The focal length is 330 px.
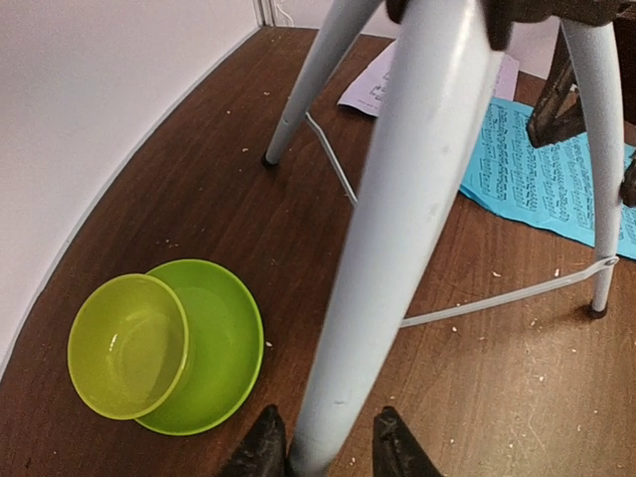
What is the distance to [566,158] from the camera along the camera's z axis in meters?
0.337

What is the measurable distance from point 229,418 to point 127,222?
244mm

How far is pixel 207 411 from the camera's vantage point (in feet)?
0.741

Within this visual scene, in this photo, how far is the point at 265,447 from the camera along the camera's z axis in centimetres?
6.9

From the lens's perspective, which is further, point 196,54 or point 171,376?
point 196,54

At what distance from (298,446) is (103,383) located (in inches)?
8.96

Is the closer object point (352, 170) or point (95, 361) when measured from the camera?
point (95, 361)

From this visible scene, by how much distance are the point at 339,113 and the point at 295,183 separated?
0.397 feet

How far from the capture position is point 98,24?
281 mm

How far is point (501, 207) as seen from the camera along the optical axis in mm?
307

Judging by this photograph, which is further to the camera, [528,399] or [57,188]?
[57,188]

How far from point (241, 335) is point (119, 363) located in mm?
113

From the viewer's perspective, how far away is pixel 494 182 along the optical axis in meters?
0.321

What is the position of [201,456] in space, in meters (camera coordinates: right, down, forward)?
(-0.099, 0.164, 0.218)

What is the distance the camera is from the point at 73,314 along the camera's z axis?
0.926ft

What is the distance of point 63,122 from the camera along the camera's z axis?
11.55 inches

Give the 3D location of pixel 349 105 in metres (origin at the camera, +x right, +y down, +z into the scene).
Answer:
(0.028, -0.178, 0.390)

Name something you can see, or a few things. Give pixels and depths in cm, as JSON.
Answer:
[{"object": "lime-green bowl", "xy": [129, 343], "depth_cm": 24.7}]
